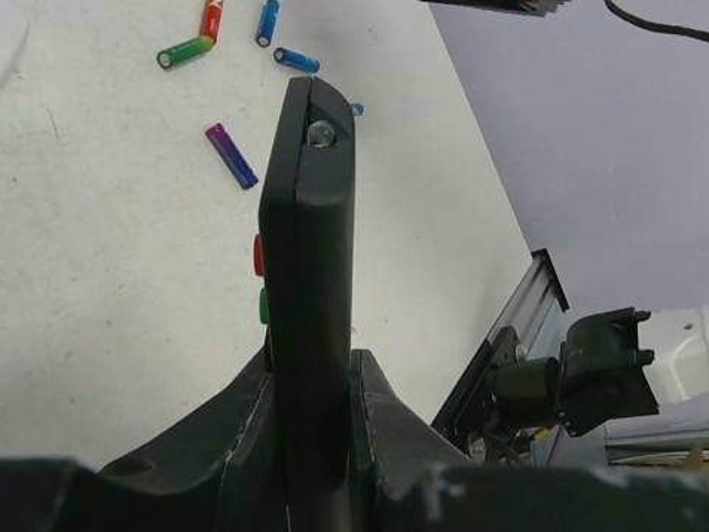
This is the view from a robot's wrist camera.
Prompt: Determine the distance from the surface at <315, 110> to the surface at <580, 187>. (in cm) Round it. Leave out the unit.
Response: 70

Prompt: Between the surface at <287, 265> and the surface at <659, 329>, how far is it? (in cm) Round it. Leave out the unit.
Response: 45

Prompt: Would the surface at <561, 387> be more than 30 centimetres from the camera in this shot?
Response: Yes.

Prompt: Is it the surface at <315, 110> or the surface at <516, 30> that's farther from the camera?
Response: surface at <516, 30>

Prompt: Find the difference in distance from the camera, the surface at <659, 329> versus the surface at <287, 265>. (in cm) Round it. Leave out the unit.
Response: 37

